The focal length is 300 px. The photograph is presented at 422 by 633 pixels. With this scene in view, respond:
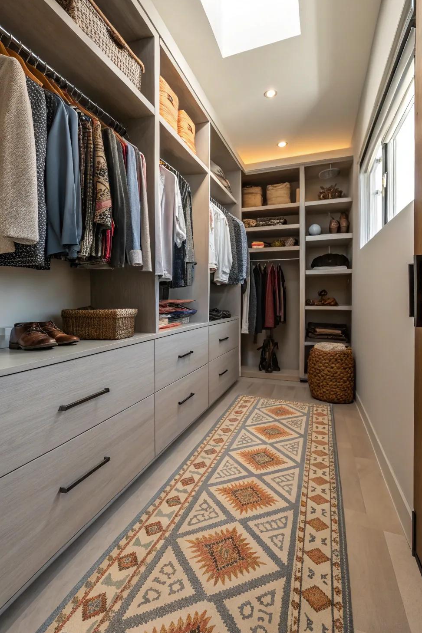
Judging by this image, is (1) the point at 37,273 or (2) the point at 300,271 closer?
(1) the point at 37,273

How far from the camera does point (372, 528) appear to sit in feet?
4.01

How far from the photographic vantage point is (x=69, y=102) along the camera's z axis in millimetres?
1245

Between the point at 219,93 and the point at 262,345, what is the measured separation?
8.50 ft

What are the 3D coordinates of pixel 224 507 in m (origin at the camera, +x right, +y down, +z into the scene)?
(0.06, 0.83, 1.33)

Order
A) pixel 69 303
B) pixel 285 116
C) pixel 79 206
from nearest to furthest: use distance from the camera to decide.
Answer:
pixel 79 206, pixel 69 303, pixel 285 116

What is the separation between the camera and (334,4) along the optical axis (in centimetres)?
172

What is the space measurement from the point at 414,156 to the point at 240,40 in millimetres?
1651

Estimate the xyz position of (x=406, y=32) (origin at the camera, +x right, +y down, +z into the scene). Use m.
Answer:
(0.81, -1.18, 1.25)

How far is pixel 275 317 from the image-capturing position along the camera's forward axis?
3554 mm

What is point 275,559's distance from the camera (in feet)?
3.50

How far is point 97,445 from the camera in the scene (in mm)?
1153

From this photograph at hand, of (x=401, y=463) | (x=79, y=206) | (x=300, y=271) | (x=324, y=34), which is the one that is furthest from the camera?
(x=300, y=271)

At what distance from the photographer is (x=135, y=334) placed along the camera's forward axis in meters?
1.54

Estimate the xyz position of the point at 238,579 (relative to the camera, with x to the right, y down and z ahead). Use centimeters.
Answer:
(9, 83, 99)

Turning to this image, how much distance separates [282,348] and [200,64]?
9.74 ft

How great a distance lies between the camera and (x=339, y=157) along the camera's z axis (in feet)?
10.2

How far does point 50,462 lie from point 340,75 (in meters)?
2.99

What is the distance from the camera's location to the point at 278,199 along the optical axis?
3468mm

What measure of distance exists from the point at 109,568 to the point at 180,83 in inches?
101

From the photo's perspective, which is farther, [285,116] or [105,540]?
[285,116]

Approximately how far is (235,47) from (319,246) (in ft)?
7.10

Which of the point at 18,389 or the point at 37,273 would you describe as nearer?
the point at 18,389
